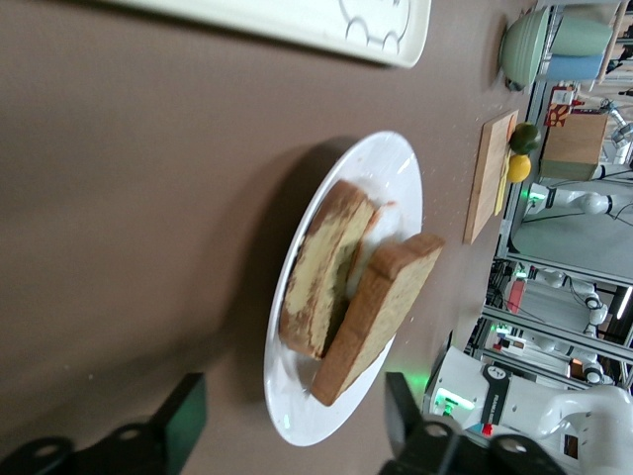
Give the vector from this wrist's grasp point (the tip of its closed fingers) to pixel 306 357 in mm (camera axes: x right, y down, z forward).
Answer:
(1, 15, 91)

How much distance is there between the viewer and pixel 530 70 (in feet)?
2.19

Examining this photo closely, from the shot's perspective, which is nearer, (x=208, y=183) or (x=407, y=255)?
(x=208, y=183)

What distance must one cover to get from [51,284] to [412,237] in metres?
0.22

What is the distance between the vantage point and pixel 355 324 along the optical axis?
8.95 inches

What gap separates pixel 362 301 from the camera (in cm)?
22.5

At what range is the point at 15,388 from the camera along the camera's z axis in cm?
12.4

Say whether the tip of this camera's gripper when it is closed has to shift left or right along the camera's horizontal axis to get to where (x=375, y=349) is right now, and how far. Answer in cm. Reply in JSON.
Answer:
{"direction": "right", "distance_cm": 4.9}

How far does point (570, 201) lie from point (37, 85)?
2925 millimetres

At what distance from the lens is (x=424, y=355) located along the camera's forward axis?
701 mm

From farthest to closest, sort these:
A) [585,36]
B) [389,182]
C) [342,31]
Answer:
[585,36]
[389,182]
[342,31]

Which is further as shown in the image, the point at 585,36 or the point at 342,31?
the point at 585,36

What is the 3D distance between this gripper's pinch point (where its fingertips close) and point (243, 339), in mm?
66

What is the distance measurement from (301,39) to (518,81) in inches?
25.56

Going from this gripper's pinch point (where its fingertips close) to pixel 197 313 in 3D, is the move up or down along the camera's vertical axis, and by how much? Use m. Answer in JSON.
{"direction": "up", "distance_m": 0.028}

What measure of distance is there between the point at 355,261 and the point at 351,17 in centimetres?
15.1

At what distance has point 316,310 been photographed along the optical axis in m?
0.19

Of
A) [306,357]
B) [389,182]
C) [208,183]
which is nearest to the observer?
[208,183]

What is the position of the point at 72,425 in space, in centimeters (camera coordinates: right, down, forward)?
(-9.4, 6.9, 14.4)

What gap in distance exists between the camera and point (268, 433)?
27.2 cm

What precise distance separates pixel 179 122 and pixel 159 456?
12.0 cm

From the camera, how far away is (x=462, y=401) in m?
0.84

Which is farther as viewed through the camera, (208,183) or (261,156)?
(261,156)

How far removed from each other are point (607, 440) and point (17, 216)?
0.99 metres

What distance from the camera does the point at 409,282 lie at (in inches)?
10.31

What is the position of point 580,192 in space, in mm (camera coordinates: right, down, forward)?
(1699, -323, 2478)

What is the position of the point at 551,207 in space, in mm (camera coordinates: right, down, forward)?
(1534, -229, 2517)
